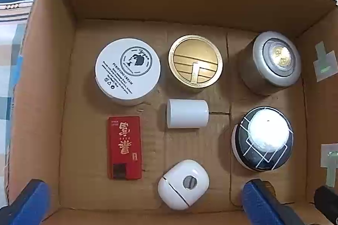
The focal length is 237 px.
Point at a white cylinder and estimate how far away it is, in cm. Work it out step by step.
Position in the image: (187, 113)
Edge pixels: (166, 114), (209, 114)
Size in the image = 209 - 166 = 43 px
Physical size: about 4.7 cm
Distance from the camera = focal length * physical size / size in the image = 237 * 4.7 / 43 = 25.9 cm
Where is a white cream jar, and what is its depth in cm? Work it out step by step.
Position in the image: (127, 71)
Edge pixels: (94, 71), (160, 67)
Size in the image = sqrt((160 - 94)^2 + (71 - 67)^2) = 66 px
Physical size: about 6.8 cm
Distance from the camera = focal length * physical size / size in the image = 237 * 6.8 / 66 = 24.4 cm
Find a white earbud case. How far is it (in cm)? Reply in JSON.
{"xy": [183, 184], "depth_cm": 24.0}
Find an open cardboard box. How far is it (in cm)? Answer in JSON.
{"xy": [35, 96], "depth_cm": 19.6}
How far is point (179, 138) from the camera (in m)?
0.270
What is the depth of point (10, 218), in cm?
7.7
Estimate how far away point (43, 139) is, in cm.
21.4
